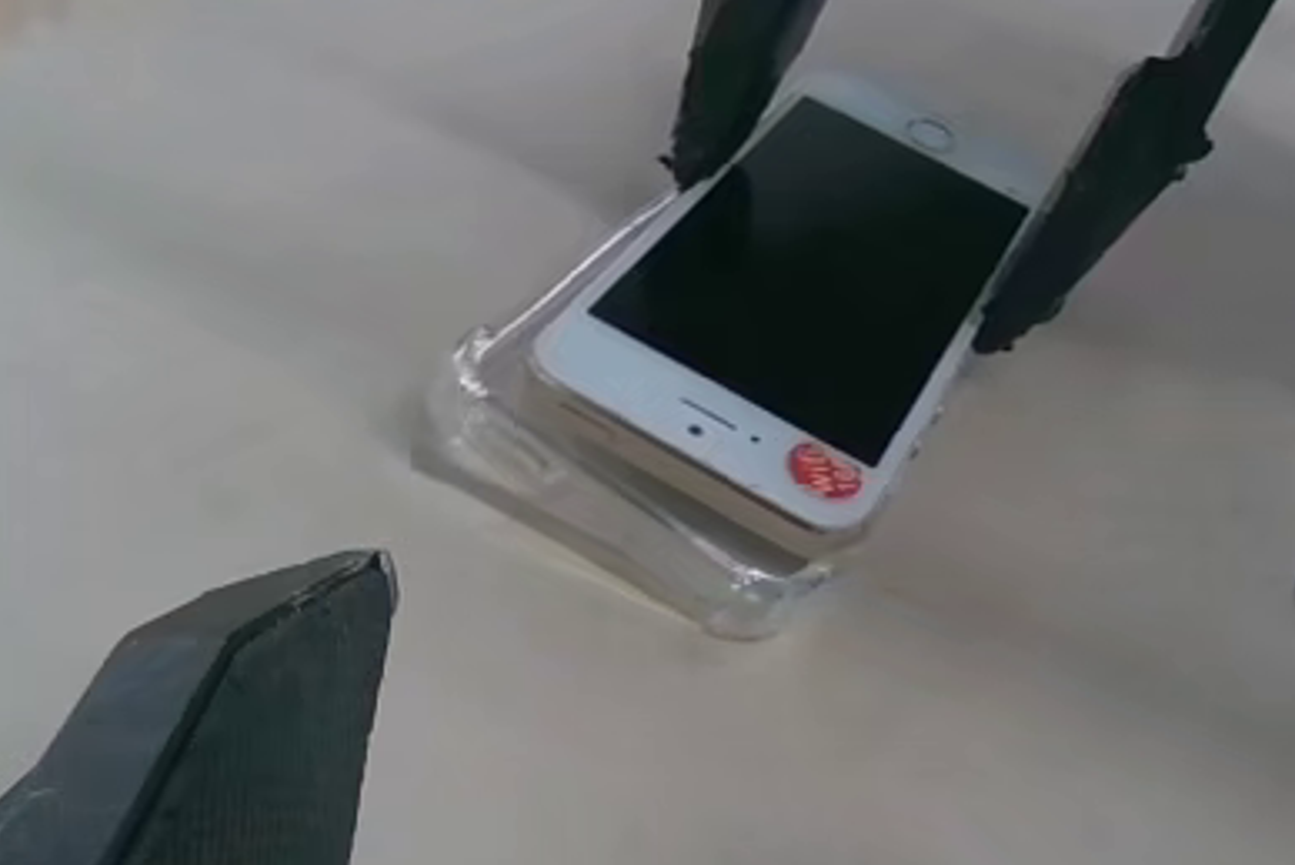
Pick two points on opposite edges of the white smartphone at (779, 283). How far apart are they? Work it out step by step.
Actual size ≈ 5.5 cm
Edge pixels: (662, 213), (946, 383)
Size in the image = √((946 − 662)² + (383 − 213)²) = 331 px
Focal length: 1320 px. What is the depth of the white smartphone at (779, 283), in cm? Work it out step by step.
Depth = focal length × actual size / size in the image = 1320 × 5.5 / 331 = 21.9 cm
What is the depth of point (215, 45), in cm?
23.2
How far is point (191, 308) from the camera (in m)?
0.182
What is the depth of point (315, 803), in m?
0.085
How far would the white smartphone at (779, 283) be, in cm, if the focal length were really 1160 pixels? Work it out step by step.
Depth = focal length × actual size / size in the image = 1160 × 5.5 / 331 = 19.3 cm
